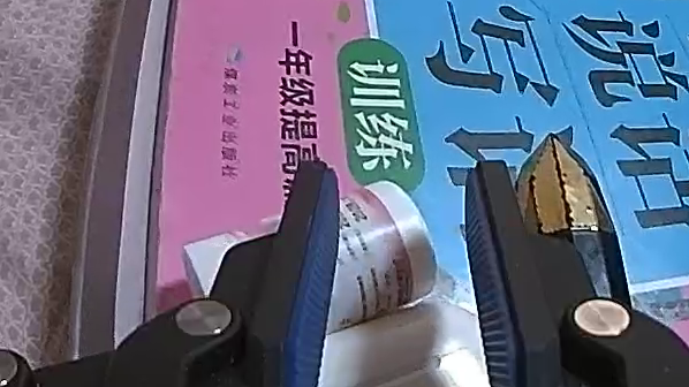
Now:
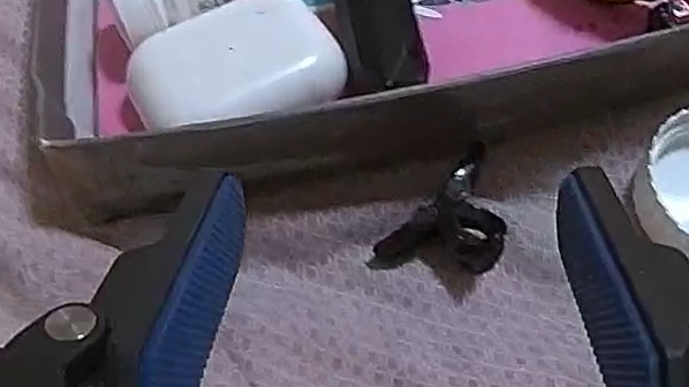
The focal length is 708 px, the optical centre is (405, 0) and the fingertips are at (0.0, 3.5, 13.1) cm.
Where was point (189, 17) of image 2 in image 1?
[329, 335]
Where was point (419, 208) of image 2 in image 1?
out of view
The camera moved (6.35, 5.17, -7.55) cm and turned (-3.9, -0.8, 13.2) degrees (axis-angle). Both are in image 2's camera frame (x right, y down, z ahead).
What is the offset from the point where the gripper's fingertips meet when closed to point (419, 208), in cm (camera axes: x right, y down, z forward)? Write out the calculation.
In image 1: out of view, so can't triangulate
Estimated depth ≈ 18.9 cm
Right of the camera = (x − centre x) × depth / focal length = (419 − 405) × 18.9 / 708 = 0.4 cm
Down from the camera = (y − centre y) × depth / focal length = (208 − 0) × 18.9 / 708 = 5.6 cm
Offset = (right, down, depth) − fingertips = (0.4, 5.6, 18.9) − (0.0, 3.5, 13.1) = (0.4, 2.1, 5.8) cm
Between the fingers? no
